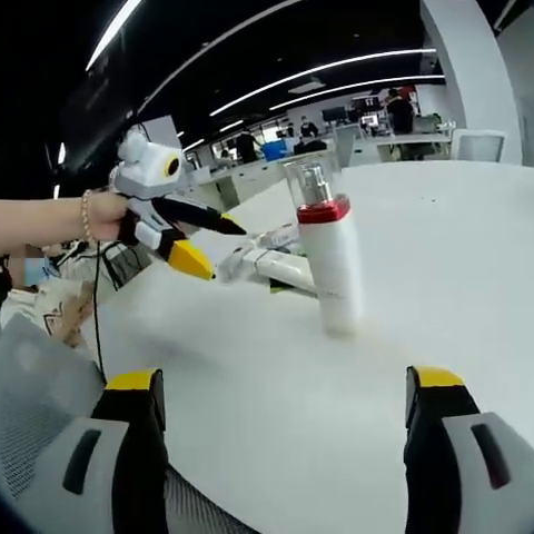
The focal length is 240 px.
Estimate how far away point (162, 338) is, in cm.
30.3
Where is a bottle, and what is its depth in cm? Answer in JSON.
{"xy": [326, 225], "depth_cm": 17.1}
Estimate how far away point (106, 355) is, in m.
0.297
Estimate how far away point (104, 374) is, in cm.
25.6
